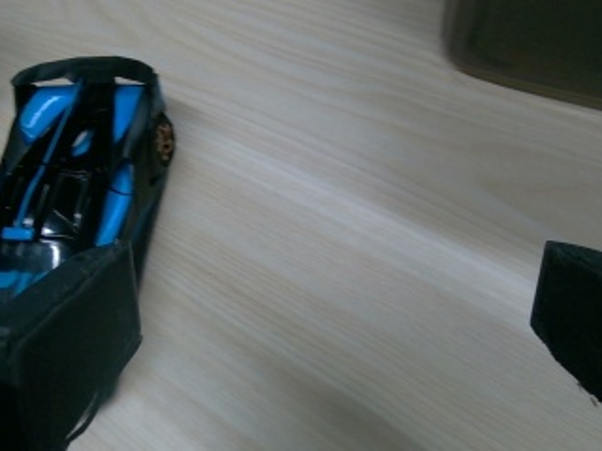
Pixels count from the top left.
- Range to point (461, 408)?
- 139 millimetres
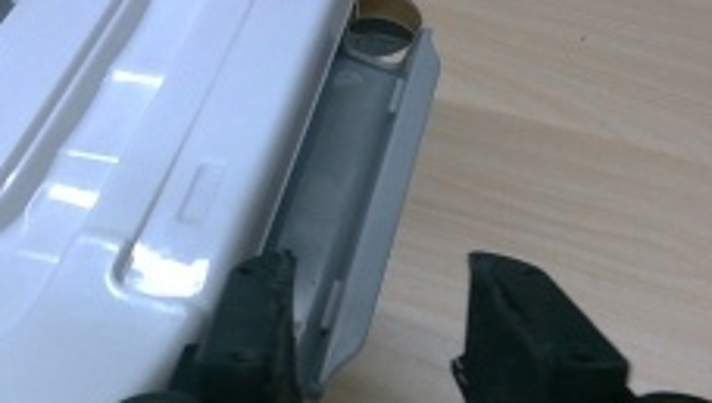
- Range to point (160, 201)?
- 108 millimetres
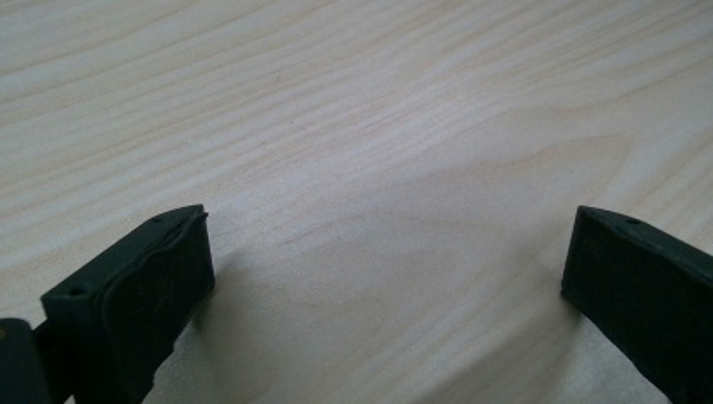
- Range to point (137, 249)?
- 66 millimetres
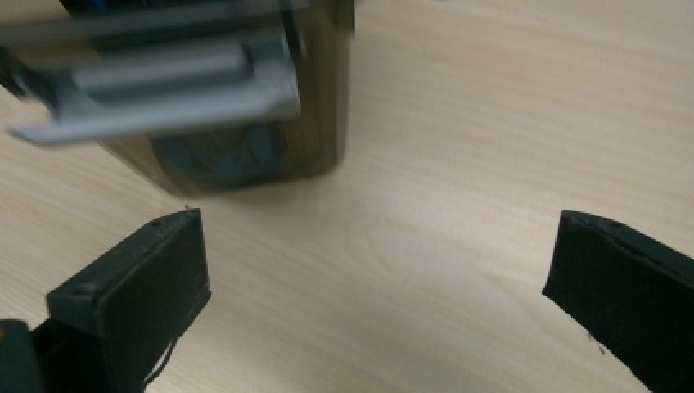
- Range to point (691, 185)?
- 210 millimetres
